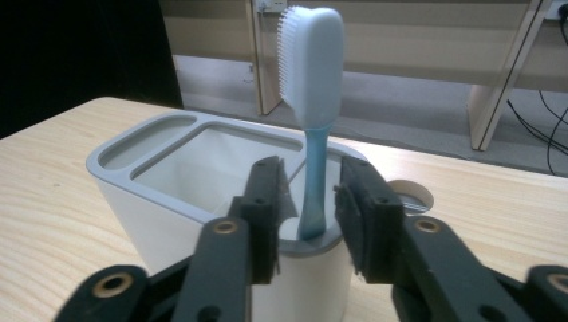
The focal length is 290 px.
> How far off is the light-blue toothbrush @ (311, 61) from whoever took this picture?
7.3 centimeters.
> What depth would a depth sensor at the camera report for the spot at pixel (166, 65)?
125.2 centimeters.
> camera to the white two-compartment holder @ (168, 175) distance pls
17.6 centimeters.
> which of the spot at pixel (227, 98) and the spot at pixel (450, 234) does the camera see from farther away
The spot at pixel (227, 98).
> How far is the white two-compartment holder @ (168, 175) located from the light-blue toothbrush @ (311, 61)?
13.2 centimeters.
